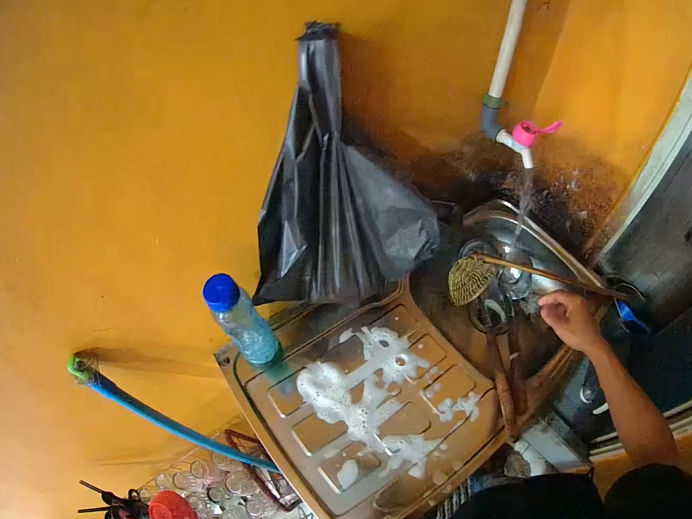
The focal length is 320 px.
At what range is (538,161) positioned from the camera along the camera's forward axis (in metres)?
0.60

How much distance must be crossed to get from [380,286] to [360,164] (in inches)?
9.44

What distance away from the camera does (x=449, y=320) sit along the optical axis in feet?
2.16

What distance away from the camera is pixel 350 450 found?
0.41 metres

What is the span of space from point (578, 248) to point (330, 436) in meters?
0.66

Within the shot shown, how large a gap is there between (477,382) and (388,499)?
233 millimetres

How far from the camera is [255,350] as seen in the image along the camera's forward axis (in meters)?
0.42

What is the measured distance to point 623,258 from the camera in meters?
1.32

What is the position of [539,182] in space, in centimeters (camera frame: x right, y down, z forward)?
(44.3, -18.8, 62.7)

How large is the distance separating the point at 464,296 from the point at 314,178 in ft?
1.32

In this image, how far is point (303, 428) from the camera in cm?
42.9

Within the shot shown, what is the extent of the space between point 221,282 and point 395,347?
29.8cm

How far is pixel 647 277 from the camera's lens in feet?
3.54

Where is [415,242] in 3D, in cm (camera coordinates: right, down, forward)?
(8.4, -2.2, 38.1)

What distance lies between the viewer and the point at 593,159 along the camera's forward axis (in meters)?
0.48

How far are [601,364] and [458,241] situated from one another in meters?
0.43

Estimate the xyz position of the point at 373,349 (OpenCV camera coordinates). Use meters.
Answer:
(0.043, 0.146, 0.500)

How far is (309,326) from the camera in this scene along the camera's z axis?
588mm
